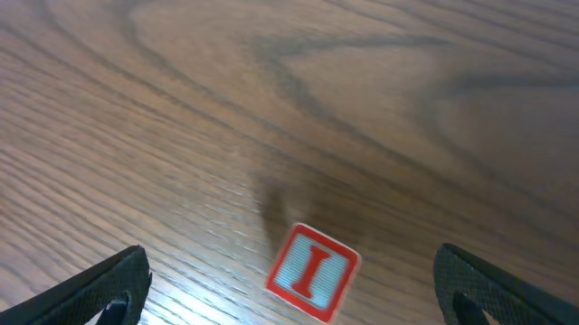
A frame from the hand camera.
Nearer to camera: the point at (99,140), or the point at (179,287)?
the point at (179,287)
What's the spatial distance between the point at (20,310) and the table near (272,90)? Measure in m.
0.139 m
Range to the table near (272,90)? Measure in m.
0.169 m
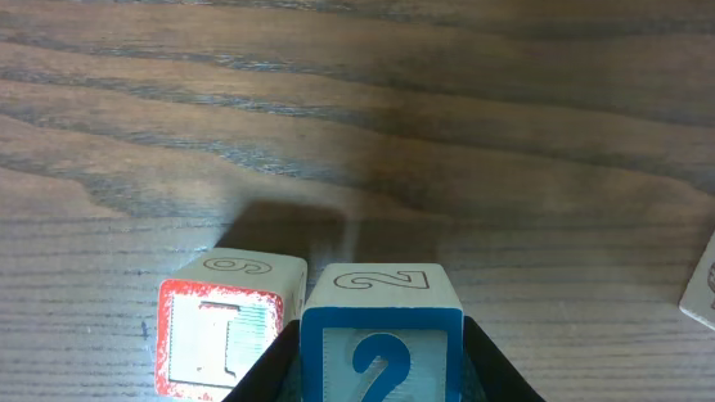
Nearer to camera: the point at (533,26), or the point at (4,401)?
the point at (533,26)
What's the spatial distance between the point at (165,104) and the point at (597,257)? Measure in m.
0.135 m
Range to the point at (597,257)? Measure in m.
0.121 m
